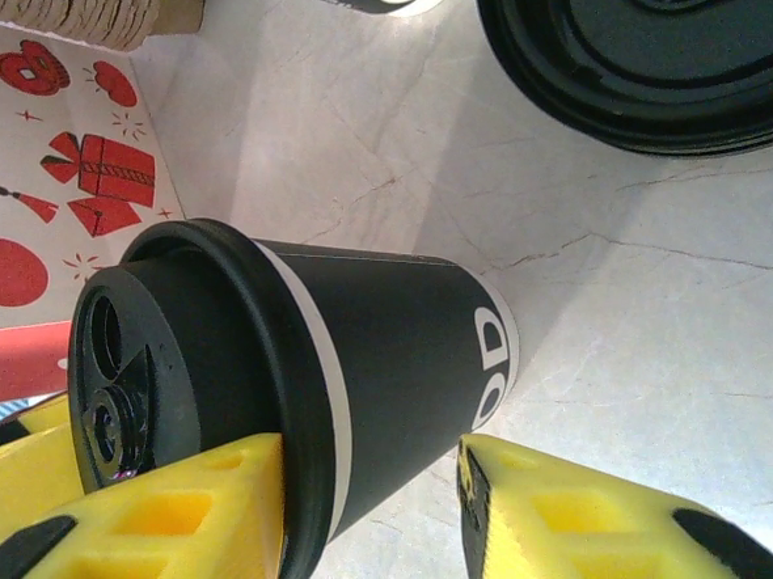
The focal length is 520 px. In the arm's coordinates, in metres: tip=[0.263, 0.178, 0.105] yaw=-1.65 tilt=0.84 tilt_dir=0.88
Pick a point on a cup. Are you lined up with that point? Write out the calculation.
Cup: pixel (384, 332)
Where the gripper would land if lowered straight down: (371, 460)
Error right in the image ≈ -0.010 m (as if seen from straight overhead; perspective puts the point's pixel right of the landing spot)
Error up in the image ≈ 0.021 m
Image right, in the arm's axes = (cos(yaw), sin(yaw)) = (cos(-1.65), sin(-1.65)) = (-0.079, -0.997)
Image up, in the arm's axes = (-sin(yaw), cos(yaw)) = (0.997, -0.079)
Move = error right × image right + error up × image up = -0.010 × (-0.079, -0.997) + 0.021 × (0.997, -0.079) = (0.022, 0.008) m
Target = tip + move = (0.263, 0.178) + (0.022, 0.008) = (0.285, 0.186) m
Distance to move = √(0.022² + 0.008²) = 0.023 m
Lined up (within 0.02 m)? 0.023 ≥ 0.02, so no
